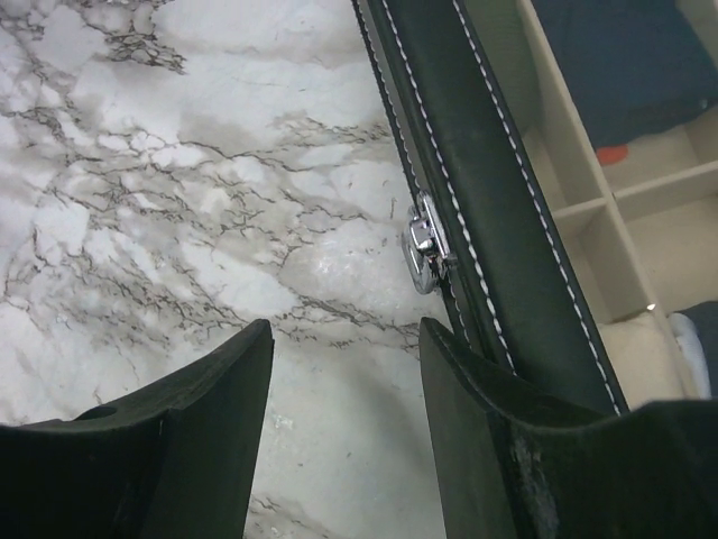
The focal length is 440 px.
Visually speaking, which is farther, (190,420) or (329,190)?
(329,190)

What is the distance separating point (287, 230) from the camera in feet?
0.759

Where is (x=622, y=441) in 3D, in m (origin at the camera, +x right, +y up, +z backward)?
(0.023, -0.015, -0.039)

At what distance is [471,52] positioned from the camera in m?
0.129

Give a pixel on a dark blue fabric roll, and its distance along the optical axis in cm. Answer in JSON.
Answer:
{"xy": [628, 57], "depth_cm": 16.2}

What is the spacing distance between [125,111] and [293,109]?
0.113 meters

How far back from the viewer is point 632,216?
7.19 inches

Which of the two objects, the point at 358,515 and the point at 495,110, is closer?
the point at 495,110

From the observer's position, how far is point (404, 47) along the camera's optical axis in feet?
0.438

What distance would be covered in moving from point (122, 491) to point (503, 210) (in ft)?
0.326

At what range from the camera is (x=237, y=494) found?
10.7cm

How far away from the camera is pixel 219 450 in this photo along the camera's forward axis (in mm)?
95

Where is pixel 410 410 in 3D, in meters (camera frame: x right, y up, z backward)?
(0.022, -0.063, -0.201)

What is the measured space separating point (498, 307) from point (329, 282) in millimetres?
123

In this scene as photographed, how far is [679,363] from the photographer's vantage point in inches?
5.46

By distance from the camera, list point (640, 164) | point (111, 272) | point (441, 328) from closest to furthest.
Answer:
point (441, 328), point (640, 164), point (111, 272)

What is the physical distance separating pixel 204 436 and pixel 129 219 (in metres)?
0.208

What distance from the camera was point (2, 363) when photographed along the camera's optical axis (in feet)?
0.835
